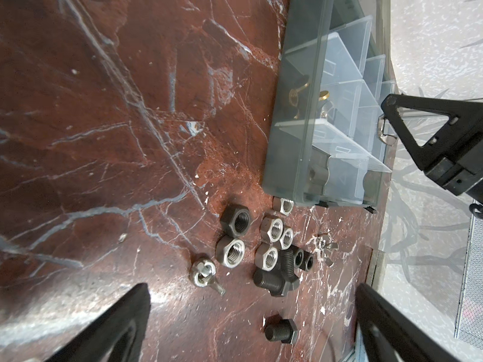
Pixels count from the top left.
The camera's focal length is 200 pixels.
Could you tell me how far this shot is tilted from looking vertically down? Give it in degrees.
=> 44 degrees.
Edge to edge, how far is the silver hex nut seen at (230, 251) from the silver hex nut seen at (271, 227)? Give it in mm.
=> 34 mm.
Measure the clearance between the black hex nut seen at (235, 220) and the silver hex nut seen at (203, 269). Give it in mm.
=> 24 mm.
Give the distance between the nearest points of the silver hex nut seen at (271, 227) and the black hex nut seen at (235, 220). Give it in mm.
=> 32 mm.
